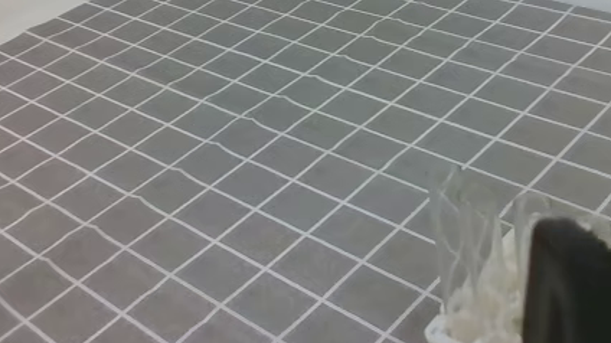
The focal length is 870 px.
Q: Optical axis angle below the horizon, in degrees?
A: 36 degrees
